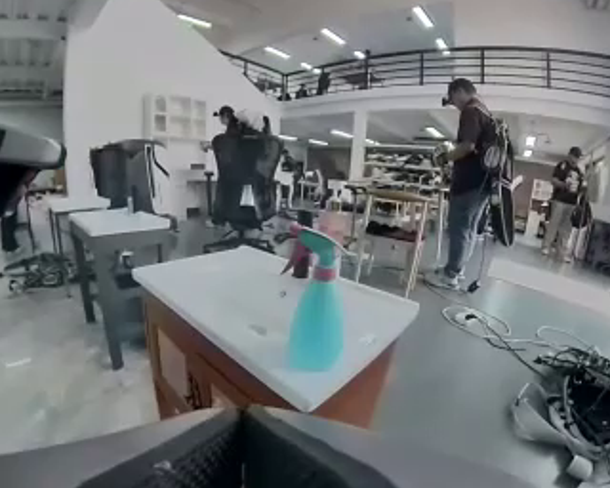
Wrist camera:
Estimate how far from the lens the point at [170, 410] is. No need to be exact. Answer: about 0.8 m
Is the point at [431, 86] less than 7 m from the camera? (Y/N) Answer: Y
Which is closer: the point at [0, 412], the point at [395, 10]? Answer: the point at [0, 412]
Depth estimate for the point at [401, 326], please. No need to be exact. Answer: about 0.6 m
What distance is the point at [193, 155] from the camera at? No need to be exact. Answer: about 4.4 m
